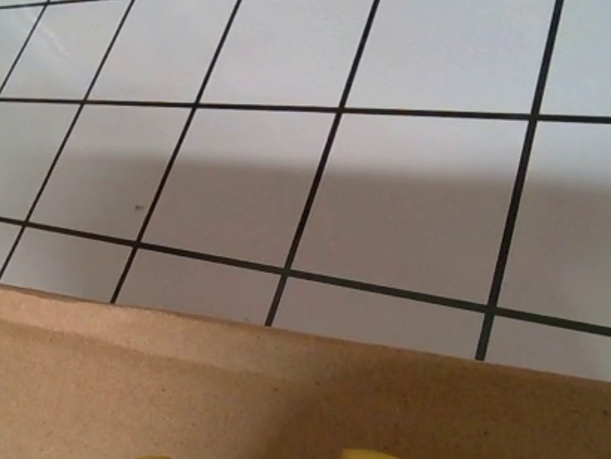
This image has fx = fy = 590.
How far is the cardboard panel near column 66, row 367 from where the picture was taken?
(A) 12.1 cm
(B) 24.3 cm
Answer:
A
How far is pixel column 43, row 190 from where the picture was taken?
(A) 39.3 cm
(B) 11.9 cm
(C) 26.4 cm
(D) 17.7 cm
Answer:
A
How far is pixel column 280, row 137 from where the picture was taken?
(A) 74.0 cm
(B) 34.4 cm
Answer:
B
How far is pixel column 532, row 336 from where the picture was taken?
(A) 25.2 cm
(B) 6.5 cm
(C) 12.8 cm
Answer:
A
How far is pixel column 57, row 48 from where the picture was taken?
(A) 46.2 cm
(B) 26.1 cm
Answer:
A
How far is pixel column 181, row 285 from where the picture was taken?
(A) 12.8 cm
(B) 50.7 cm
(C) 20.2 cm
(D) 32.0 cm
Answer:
D
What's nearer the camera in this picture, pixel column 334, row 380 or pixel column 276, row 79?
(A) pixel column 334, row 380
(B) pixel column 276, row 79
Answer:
A
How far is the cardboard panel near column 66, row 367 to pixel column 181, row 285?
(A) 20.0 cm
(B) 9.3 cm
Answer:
A
